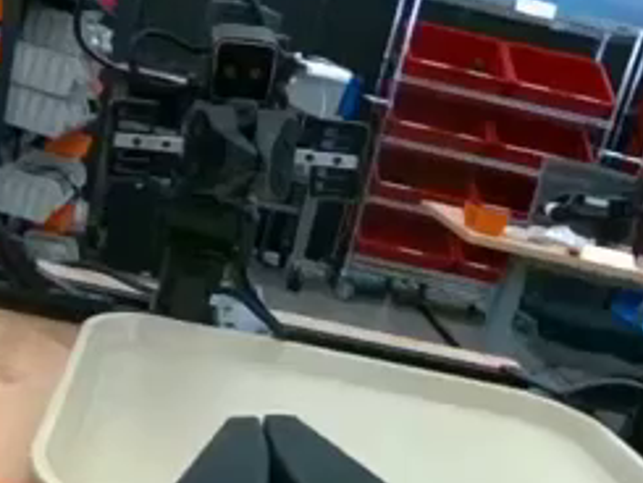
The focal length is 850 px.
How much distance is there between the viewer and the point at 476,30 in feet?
14.355

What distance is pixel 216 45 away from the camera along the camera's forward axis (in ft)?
1.954

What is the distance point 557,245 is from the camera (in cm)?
264.7

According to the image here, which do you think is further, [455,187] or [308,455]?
[455,187]

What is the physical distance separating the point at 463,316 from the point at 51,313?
368.3 centimetres

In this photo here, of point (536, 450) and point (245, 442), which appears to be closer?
point (245, 442)

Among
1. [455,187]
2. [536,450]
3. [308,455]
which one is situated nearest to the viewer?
[308,455]

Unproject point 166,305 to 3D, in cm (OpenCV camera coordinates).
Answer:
(-13.9, 5.7, 74.1)

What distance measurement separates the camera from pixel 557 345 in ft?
10.986

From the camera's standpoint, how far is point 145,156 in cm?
58.9

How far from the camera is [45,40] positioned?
8.181 ft

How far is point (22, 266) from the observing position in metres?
0.707

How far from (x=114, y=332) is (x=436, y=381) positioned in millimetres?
283

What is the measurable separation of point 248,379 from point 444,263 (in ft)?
11.455

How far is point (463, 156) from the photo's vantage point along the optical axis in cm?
402.0

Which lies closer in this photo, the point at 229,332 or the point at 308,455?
the point at 308,455

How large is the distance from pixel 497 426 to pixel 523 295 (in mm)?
2475

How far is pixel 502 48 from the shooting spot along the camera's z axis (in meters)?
4.108

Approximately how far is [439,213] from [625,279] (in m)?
0.597

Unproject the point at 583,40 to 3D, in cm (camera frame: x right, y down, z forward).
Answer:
(122.5, -95.3, 443.5)

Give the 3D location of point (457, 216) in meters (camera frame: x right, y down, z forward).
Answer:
(0.405, -0.071, 2.759)

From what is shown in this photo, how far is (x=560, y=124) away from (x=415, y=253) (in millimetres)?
881

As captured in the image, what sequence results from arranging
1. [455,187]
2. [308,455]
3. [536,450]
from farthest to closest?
[455,187] → [536,450] → [308,455]
